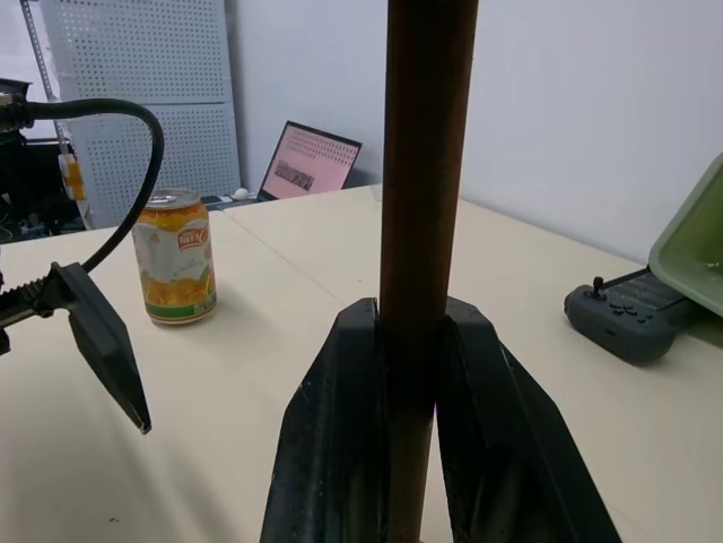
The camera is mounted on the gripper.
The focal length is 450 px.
Of the spot at (480,324) and the spot at (331,160), nearest the camera position is the spot at (480,324).
Given the spot at (289,425) and the spot at (687,210), the farther one from the lens is the spot at (687,210).
In the depth comparison of the spot at (476,378) and the spot at (428,441), the closer one is the spot at (476,378).
Relative to the camera, the spot at (356,338) sits at a depth of 2.9 inches.
